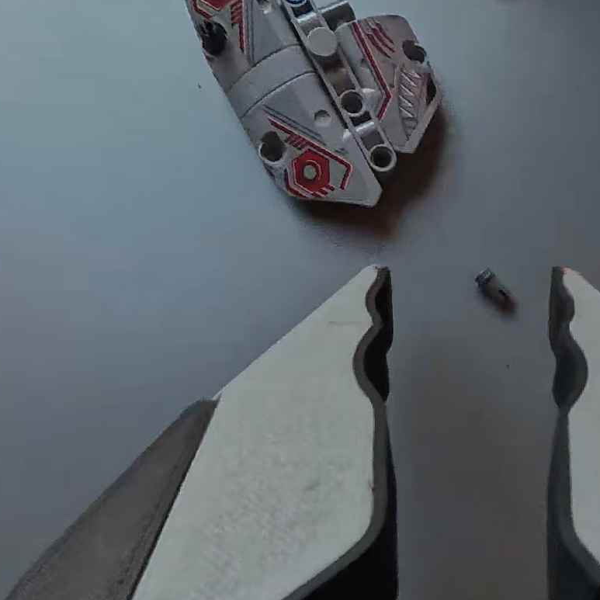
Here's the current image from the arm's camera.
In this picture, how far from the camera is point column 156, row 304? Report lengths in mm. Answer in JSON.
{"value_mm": 182}
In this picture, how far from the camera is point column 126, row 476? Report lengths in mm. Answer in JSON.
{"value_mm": 90}
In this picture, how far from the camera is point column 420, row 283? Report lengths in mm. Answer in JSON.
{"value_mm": 167}
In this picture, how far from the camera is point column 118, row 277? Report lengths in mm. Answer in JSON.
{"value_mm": 187}
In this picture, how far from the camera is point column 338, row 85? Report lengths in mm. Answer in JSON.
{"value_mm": 172}
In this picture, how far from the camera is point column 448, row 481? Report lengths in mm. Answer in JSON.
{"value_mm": 150}
